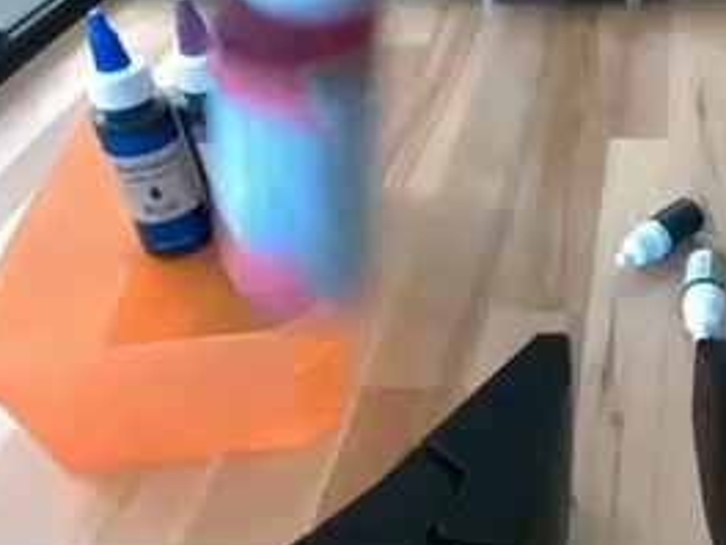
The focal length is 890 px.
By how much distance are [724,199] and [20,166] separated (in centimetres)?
40.3

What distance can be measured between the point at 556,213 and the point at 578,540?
0.631ft

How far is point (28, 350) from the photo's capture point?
0.361 m

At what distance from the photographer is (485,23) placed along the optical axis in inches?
25.07

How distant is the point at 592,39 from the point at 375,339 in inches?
12.27

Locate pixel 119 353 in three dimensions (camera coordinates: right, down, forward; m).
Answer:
(-0.079, 0.027, 0.326)

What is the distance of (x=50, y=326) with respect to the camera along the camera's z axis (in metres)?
0.384

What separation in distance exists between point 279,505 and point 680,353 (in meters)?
0.169

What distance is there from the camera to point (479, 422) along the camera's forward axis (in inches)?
3.12

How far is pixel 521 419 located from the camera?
7.9 centimetres

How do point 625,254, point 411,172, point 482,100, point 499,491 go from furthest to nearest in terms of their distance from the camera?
point 482,100
point 411,172
point 625,254
point 499,491

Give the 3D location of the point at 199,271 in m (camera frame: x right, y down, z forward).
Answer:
(-0.074, -0.001, 0.453)

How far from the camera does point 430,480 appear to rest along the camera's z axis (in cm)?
6.9

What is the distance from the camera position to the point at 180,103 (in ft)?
1.356

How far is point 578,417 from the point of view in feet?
1.127

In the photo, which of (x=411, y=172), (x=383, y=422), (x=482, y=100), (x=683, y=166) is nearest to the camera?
(x=383, y=422)

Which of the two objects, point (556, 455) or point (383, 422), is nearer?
point (556, 455)

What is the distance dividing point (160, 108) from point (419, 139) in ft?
0.537

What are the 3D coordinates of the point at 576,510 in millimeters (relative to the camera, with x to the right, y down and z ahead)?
(76, 85, 312)

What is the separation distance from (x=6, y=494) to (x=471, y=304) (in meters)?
0.194

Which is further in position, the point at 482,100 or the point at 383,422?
the point at 482,100

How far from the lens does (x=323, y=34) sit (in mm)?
182

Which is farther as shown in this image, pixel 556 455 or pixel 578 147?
pixel 578 147
